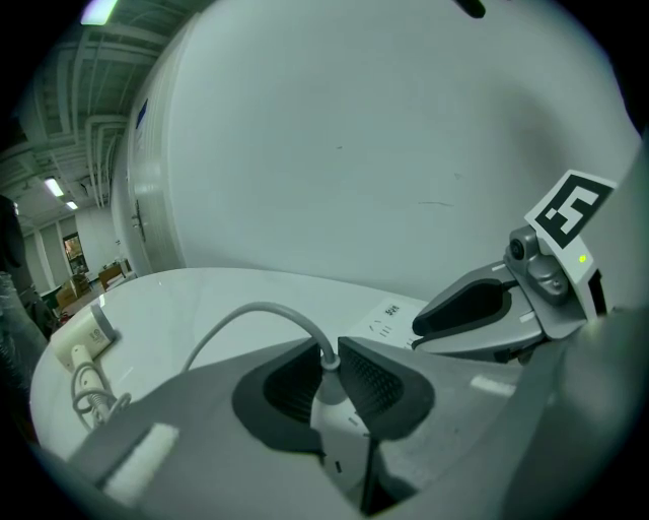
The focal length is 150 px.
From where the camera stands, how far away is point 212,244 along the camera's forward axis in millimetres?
421

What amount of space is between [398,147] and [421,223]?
0.423ft

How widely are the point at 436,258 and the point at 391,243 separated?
0.281 feet

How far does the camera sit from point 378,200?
23.8 centimetres

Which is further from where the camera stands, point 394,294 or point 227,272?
point 227,272

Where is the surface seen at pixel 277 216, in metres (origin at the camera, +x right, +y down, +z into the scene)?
(-0.106, -0.095, 0.310)

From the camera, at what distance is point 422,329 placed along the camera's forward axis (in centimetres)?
14.0

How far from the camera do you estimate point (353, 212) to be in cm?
25.9

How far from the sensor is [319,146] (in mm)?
233

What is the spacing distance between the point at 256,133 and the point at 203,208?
11.15 inches

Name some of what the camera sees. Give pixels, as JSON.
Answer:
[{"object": "plug", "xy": [332, 420]}]

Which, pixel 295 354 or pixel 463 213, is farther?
pixel 463 213

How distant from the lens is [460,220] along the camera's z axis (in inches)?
8.00

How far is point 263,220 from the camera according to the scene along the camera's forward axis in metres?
0.33

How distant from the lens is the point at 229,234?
377 mm

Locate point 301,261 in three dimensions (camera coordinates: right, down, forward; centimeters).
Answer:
(-5.6, 0.0, 33.2)

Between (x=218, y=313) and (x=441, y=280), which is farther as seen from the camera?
(x=441, y=280)

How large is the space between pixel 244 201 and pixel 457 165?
0.43 metres
